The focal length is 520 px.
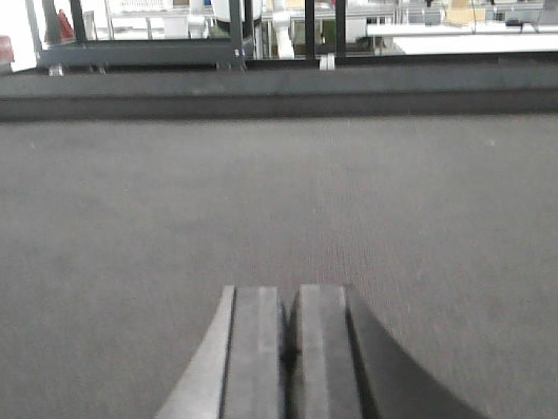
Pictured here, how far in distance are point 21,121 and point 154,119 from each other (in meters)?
0.25

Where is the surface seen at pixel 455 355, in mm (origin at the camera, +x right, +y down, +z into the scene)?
(111, 92, 337)

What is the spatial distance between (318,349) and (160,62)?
5.246ft

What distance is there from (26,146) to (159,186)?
31.6cm

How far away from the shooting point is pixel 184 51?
61.38 inches

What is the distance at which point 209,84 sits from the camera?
913 millimetres

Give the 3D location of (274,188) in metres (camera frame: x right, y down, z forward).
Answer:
(-0.005, -0.025, 0.617)

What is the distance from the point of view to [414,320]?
37.1cm

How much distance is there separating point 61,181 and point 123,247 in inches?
9.08

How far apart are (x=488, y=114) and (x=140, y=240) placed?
63.6 cm

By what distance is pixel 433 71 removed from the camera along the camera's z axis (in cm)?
89.1

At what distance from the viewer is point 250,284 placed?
42.4 cm

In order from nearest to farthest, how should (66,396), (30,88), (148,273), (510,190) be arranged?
(66,396)
(148,273)
(510,190)
(30,88)

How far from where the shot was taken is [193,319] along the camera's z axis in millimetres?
383

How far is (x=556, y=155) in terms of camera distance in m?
0.68

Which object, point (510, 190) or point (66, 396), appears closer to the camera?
point (66, 396)

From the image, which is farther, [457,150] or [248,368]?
[457,150]

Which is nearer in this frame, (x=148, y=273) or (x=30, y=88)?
(x=148, y=273)

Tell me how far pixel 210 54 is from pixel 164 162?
0.94m

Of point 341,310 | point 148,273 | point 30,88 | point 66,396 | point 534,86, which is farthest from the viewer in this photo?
point 30,88

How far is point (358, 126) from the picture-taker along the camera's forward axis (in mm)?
847

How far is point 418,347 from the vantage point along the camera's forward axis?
0.34 meters

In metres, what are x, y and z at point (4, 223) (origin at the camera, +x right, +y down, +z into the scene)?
(-0.287, 0.014, 0.553)
